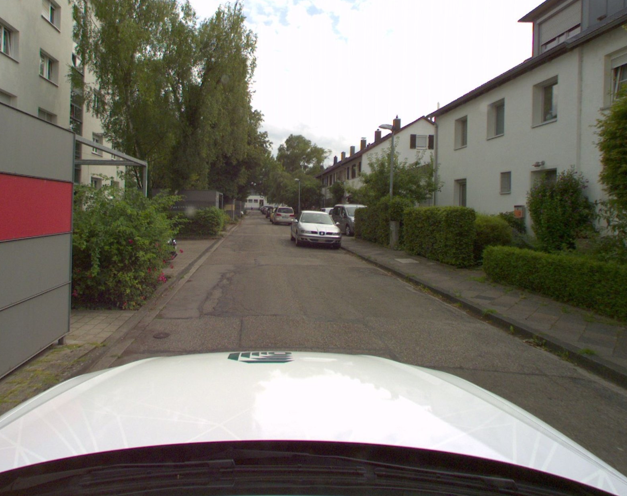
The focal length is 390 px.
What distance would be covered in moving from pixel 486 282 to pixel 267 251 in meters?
6.80

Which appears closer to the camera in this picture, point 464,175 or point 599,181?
point 599,181

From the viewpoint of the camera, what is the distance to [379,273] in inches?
391

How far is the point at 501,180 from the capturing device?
15.1 metres

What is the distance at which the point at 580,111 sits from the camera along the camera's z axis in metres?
11.6

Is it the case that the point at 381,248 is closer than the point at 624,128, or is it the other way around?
the point at 624,128

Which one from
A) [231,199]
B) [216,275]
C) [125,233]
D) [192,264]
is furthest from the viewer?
[231,199]

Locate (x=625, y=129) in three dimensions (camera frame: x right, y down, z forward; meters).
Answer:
(4.09, -1.59, 5.76)

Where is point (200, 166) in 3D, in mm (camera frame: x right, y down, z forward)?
(-5248, -3670, 16934)

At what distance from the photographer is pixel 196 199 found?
19136mm

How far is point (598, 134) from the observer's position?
6419 millimetres

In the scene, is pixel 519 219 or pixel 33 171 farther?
pixel 519 219

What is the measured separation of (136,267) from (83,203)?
6.38 ft

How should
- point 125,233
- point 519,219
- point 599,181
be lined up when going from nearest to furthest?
point 125,233
point 599,181
point 519,219

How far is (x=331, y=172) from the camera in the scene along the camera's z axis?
46.6 m

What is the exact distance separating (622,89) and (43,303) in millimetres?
8353

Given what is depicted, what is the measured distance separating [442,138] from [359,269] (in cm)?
1175

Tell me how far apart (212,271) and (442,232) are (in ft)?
20.0

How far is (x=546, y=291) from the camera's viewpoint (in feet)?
24.4

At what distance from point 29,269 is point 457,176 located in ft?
57.5

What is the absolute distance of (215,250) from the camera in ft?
44.4

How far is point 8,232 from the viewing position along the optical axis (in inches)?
113

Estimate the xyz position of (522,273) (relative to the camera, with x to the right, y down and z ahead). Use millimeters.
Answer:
(3700, 394, 7866)
